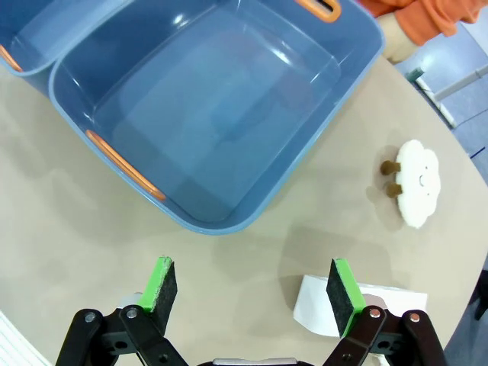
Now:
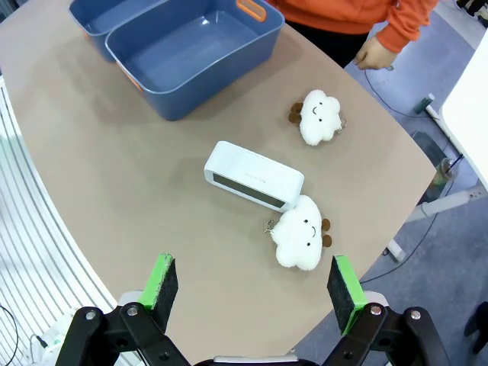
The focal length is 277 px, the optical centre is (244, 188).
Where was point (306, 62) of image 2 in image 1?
[381, 85]
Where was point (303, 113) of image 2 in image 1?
[403, 182]
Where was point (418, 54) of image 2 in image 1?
hidden
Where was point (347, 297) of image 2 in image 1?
on the gripper
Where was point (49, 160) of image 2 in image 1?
[21, 308]
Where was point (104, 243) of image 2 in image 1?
out of view
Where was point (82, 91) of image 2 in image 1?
[30, 174]
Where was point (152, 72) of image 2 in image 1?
[152, 127]
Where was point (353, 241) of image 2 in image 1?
[441, 319]
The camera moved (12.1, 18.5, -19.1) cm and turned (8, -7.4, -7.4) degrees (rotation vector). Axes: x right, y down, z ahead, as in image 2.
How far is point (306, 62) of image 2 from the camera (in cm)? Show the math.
Match in image 1: (381, 85)
Lens distortion: too large to triangulate
Depth by eye: about 51.2 cm
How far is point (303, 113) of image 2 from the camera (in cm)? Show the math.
Match in image 1: (403, 182)
Lens distortion: too large to triangulate
Depth by eye: about 44.8 cm
